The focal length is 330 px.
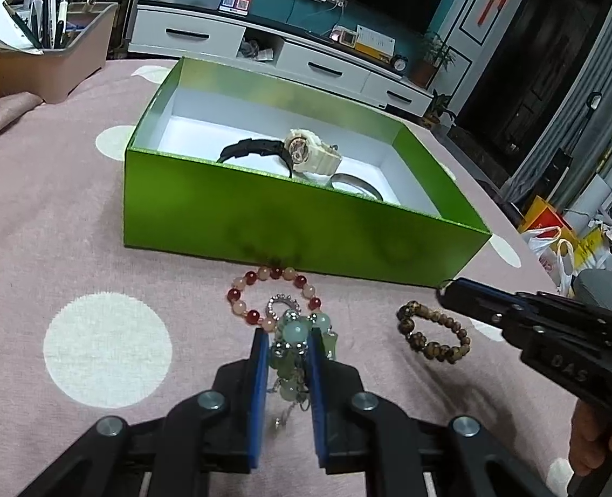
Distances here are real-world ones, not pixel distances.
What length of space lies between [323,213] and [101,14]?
39.5cm

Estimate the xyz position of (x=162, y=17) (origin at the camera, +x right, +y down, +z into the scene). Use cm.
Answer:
(-70.7, -118.6, 126.8)

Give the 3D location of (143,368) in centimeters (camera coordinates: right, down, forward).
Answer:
(-8.2, 6.1, 14.7)

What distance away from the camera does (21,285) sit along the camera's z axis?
0.139 metres

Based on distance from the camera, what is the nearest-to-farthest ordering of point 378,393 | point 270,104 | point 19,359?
1. point 19,359
2. point 378,393
3. point 270,104

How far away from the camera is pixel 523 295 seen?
7.02 inches

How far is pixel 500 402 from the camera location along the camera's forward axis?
22.3 centimetres

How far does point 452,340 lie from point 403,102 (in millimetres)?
2256

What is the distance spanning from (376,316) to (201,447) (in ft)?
0.628

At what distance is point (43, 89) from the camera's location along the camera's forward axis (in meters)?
0.252

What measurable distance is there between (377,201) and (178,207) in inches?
4.69

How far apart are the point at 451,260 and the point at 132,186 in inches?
9.61

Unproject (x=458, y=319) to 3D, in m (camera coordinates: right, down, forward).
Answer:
(0.139, 0.064, 0.275)

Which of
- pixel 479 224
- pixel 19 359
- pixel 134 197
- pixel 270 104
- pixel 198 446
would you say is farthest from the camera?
pixel 270 104

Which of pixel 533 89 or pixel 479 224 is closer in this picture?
pixel 479 224

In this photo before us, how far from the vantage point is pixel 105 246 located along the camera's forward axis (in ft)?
0.610

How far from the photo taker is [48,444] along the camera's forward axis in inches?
3.77

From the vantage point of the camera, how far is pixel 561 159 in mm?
1590

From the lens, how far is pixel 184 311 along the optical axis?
0.181 m

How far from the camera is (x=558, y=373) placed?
11.1 centimetres

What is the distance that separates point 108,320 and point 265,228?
0.108m

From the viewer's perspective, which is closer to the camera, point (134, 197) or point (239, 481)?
point (239, 481)

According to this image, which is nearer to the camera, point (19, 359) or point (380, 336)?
point (19, 359)
